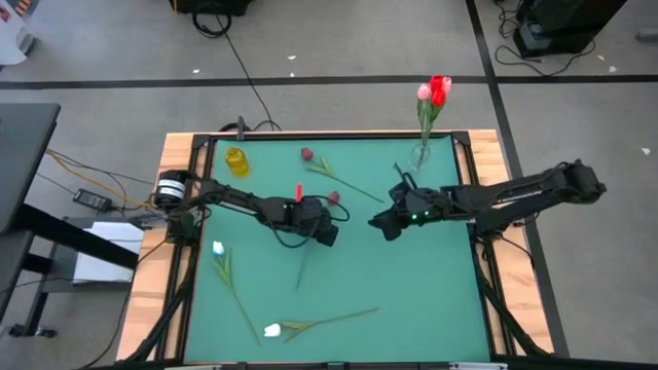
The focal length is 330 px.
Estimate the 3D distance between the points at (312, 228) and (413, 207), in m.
0.26
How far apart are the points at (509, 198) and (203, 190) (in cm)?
65.9
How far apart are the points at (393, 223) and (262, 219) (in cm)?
31.1
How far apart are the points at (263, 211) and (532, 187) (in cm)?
59.4
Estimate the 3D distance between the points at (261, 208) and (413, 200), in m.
0.35
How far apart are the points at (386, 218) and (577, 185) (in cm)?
41.8
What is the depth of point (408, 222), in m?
0.82
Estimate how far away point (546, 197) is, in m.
0.78
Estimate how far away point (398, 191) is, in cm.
79.8
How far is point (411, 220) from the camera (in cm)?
81.5
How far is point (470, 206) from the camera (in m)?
0.73
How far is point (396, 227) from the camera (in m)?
0.79
